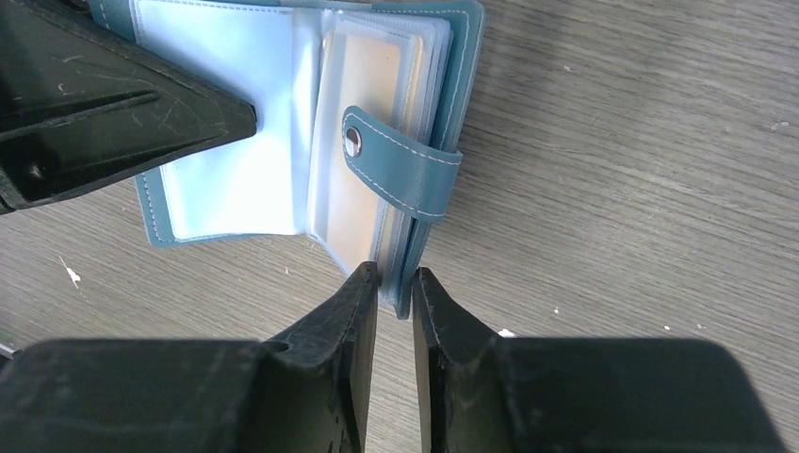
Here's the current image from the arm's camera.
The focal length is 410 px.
[INFO] fingertip distance (the blue wallet near (350, 73)): 7.3cm
[INFO] distance from fingertips to the round metal snap near (353, 143): 4.9cm
